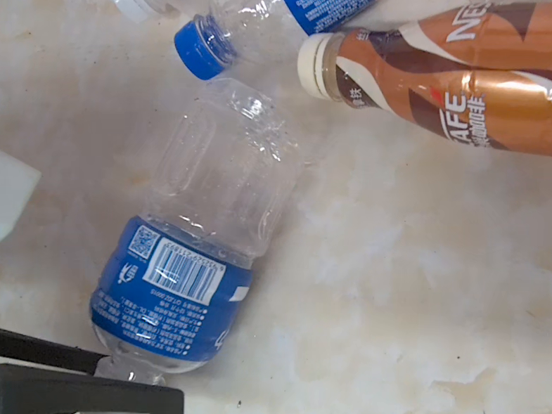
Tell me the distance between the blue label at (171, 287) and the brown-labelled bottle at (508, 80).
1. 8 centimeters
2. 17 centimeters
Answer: 2. 17 centimeters
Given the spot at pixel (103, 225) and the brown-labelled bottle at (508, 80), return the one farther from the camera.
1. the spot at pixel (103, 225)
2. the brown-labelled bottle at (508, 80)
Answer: 1. the spot at pixel (103, 225)
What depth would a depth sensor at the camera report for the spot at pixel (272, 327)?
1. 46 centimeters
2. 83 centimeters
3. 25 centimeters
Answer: 3. 25 centimeters
